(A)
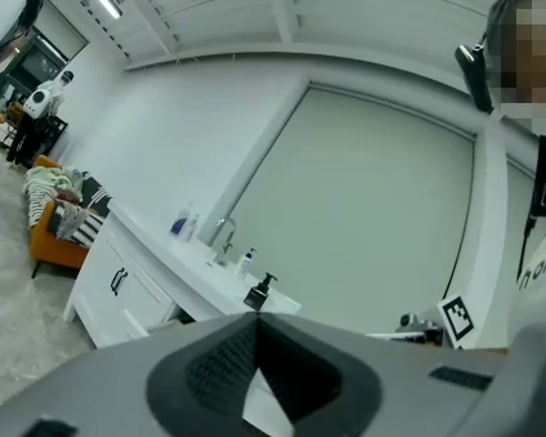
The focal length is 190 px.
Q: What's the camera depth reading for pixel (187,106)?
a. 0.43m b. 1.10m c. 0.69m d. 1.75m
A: d. 1.75m
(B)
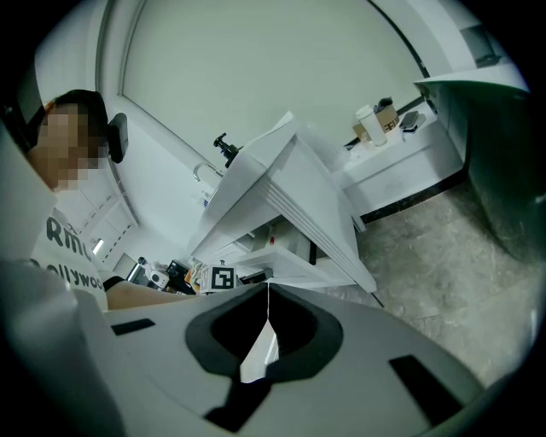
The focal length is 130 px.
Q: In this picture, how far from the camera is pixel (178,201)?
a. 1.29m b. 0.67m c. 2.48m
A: a. 1.29m
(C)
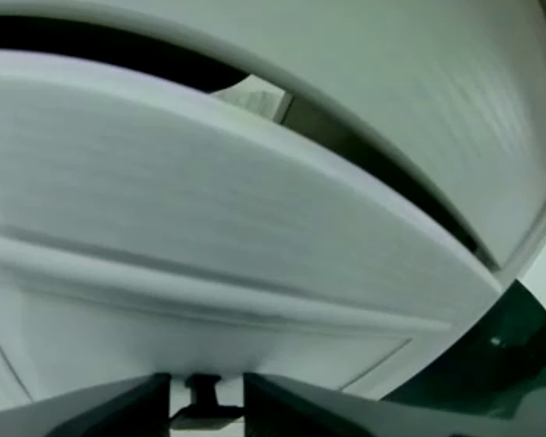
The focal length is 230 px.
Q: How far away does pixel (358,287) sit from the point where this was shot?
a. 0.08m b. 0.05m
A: a. 0.08m
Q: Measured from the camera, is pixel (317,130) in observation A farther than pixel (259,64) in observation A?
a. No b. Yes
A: a. No
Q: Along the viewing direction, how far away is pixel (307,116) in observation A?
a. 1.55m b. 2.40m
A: a. 1.55m
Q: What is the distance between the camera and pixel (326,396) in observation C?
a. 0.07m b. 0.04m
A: a. 0.07m
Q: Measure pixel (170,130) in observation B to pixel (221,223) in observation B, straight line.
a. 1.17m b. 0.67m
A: a. 1.17m
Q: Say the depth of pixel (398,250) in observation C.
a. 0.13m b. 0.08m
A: b. 0.08m
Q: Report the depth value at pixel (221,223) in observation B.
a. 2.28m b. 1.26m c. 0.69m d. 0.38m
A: d. 0.38m
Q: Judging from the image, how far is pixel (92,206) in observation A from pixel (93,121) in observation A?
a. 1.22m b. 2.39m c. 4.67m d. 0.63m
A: b. 2.39m
